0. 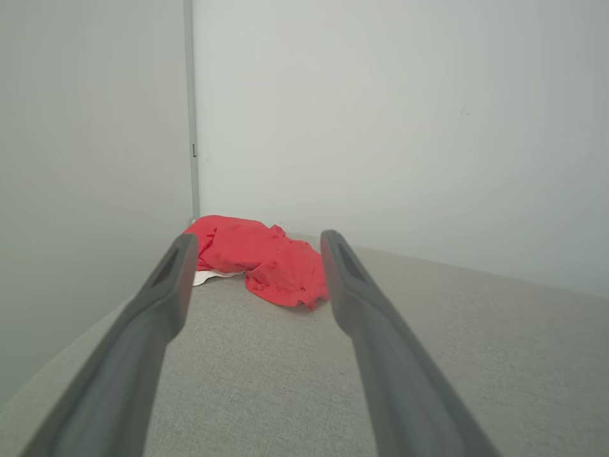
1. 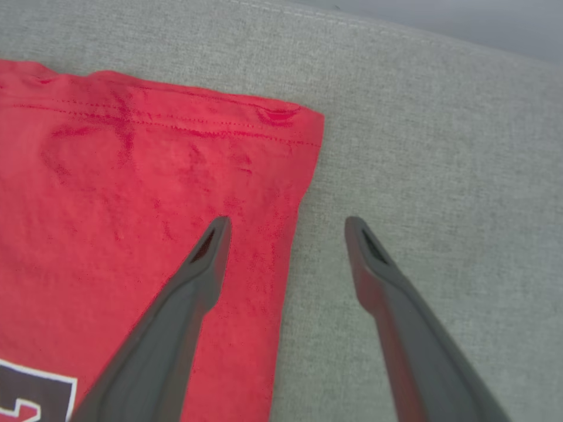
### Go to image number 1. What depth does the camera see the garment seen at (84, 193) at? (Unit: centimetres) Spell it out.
fifteen centimetres

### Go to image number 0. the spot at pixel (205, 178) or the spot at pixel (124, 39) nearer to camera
the spot at pixel (124, 39)

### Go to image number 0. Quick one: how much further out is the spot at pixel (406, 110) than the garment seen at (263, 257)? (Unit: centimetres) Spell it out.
twenty-five centimetres

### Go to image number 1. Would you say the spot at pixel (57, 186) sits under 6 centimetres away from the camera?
no

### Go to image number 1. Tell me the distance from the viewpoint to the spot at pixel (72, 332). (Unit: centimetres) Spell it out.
fifteen centimetres

